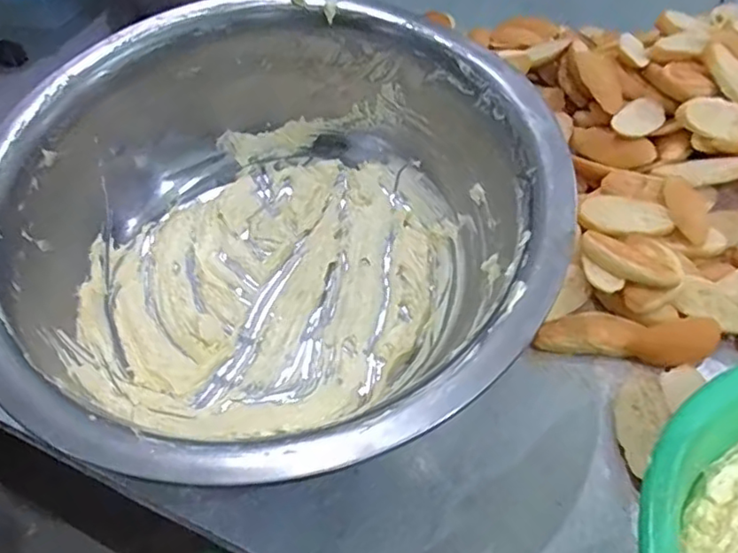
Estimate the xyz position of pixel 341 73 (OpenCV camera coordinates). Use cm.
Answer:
(-3.0, -21.0, 61.8)

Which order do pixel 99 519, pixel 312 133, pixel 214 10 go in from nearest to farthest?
pixel 214 10 < pixel 312 133 < pixel 99 519

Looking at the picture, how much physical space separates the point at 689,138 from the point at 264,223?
464 mm

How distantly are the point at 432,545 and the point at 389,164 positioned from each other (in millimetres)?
379

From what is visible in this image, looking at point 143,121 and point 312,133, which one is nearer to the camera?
point 143,121

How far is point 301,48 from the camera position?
60.7cm

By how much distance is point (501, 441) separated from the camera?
0.49 meters

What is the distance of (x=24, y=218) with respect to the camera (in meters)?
0.50

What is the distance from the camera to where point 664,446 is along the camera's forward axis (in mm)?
376

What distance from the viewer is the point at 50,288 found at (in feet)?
1.67

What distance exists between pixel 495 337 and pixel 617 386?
0.19 meters

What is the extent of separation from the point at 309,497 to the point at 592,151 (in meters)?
0.49

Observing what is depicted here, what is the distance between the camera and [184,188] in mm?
645

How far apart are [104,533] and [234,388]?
73.2cm

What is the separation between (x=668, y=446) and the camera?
1.233 feet

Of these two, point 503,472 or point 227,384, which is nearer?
point 503,472

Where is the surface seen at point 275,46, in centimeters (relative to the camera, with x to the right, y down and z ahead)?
(-9.9, -23.8, 61.0)

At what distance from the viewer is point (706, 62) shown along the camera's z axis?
2.189 feet

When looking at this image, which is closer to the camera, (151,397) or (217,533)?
(217,533)

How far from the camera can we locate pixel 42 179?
52.5cm

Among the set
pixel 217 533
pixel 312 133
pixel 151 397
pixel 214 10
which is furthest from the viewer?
pixel 312 133

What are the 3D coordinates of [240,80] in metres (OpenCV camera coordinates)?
(-0.139, -0.210, 0.628)

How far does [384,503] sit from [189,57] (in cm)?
47.2
